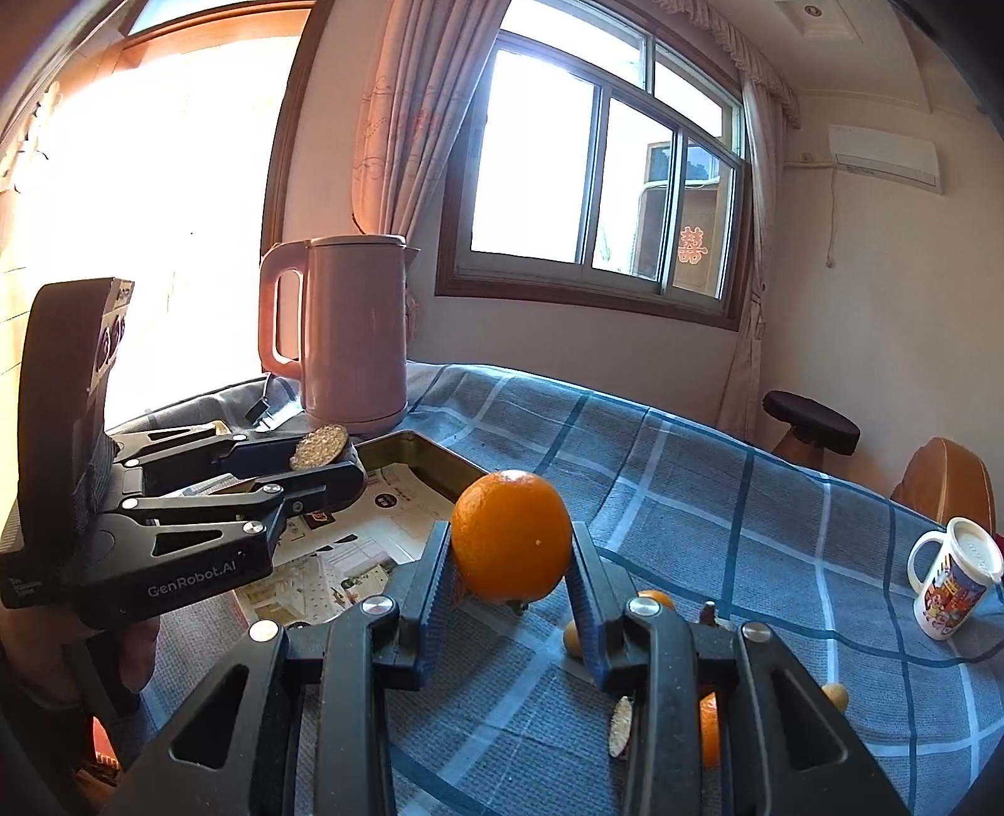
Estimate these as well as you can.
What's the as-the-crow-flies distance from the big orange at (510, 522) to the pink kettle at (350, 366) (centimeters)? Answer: 37.2
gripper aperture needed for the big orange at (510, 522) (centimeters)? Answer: 3.2
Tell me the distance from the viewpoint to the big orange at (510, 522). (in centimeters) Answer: 9.7
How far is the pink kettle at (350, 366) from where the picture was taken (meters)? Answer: 0.408
